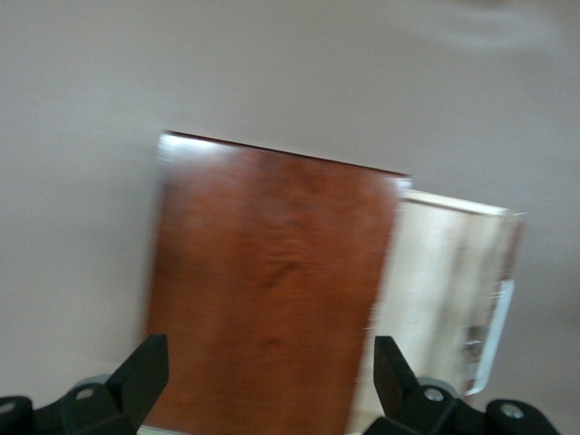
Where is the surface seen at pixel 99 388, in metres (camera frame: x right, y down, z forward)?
(-0.060, 0.051, 0.107)

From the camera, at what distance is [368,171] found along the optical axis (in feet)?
1.194

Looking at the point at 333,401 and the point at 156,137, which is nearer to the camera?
the point at 333,401

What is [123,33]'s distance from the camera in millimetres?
560

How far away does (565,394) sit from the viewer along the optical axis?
60.4 centimetres

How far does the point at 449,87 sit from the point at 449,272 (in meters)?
0.296

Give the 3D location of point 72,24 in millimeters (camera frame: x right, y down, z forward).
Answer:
(-354, -318, 561)

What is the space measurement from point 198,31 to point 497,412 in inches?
24.34

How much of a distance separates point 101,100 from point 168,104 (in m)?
0.111

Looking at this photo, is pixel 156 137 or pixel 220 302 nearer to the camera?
pixel 220 302

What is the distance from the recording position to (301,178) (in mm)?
367

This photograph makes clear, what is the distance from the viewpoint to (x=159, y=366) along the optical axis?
142 mm

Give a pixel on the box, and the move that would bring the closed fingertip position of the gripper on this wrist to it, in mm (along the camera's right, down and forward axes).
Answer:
(272, 272), offset (-12, -7, 215)

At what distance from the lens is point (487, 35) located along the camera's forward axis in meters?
0.543

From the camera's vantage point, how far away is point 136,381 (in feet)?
0.396

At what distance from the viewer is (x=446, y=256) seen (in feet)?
1.523

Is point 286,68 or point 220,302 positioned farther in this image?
point 286,68

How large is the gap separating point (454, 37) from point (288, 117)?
0.287 m
